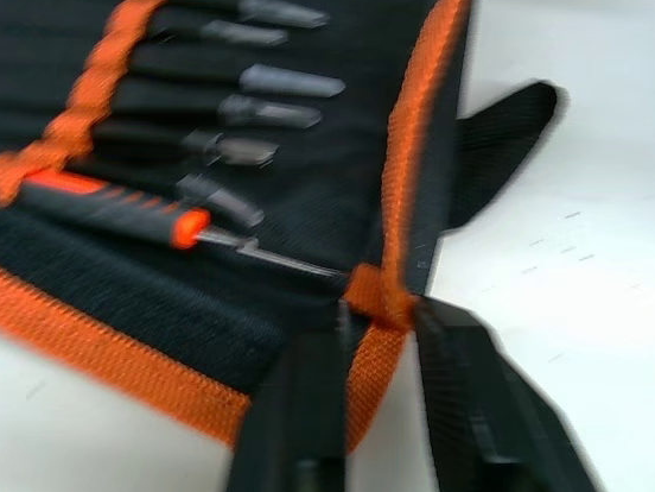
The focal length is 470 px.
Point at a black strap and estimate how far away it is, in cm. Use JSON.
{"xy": [498, 137], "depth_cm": 12.0}
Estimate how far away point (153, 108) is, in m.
0.124
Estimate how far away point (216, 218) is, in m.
0.113
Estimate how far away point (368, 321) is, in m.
0.103
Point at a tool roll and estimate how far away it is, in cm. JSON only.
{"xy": [203, 166], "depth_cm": 11.9}
